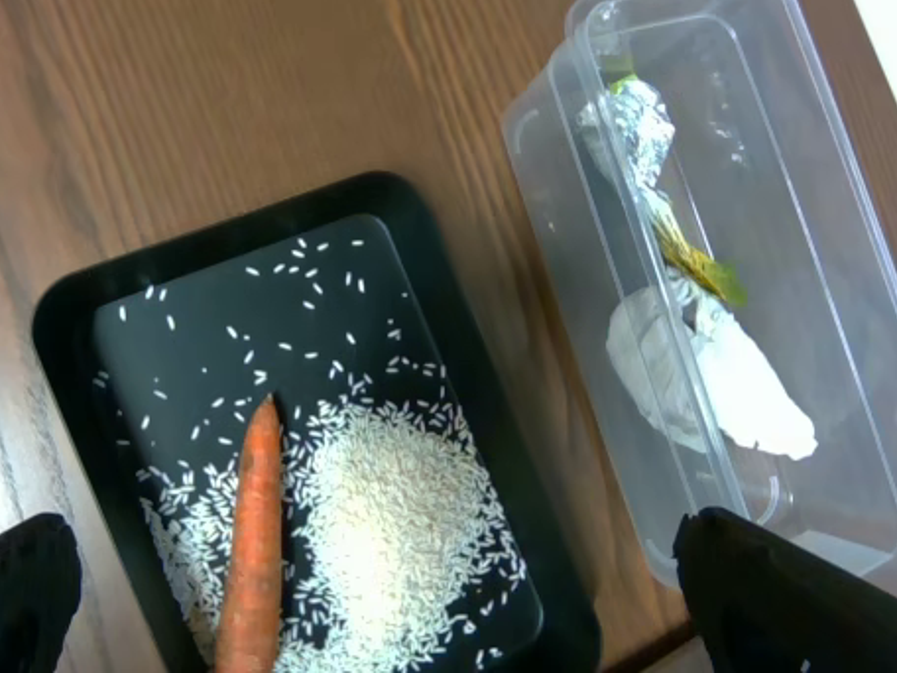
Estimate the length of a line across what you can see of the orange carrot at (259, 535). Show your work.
Physical size ≈ 2.3 cm
Opposite edges: (233, 533), (282, 537)
Size in the image = √((282 − 233)² + (537 − 533)²) = 49 px
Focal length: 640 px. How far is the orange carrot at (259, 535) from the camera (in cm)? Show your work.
Depth = focal length × physical size / size in the image = 640 × 2.3 / 49 = 30.0 cm
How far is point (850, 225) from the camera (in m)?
0.316
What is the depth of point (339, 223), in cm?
33.4
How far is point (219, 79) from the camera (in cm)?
32.8
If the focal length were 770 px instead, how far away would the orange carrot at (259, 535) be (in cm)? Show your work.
Depth = focal length × physical size / size in the image = 770 × 2.3 / 49 = 36.1 cm
